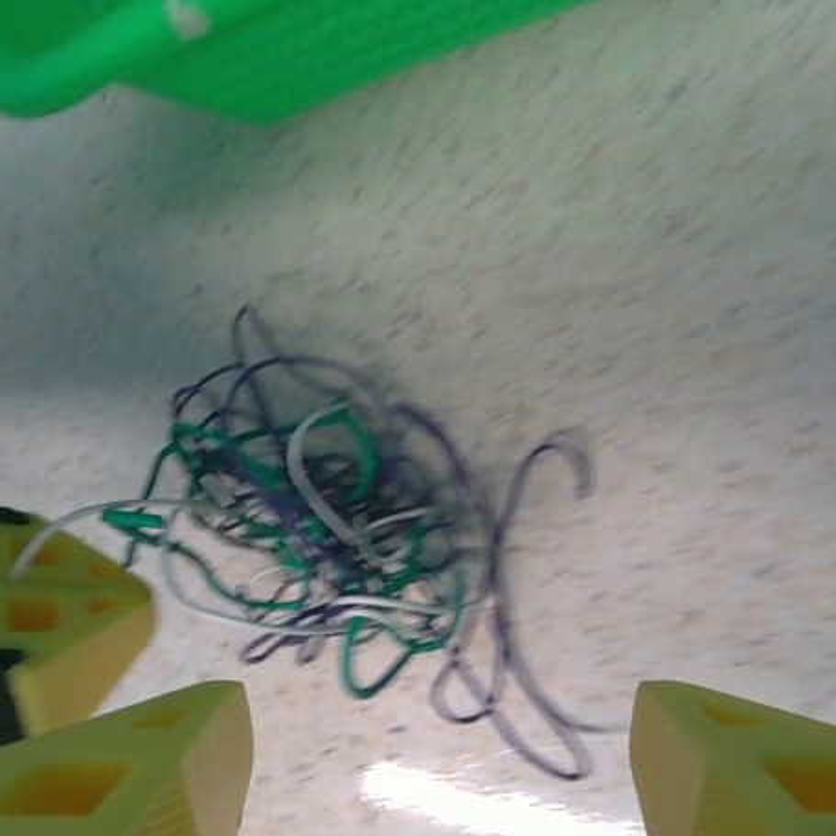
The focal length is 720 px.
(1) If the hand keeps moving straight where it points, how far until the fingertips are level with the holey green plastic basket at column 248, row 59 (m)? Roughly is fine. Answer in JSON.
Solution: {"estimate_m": 0.16}
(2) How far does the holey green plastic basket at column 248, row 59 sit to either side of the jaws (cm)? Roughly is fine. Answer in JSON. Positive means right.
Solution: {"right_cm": -5}
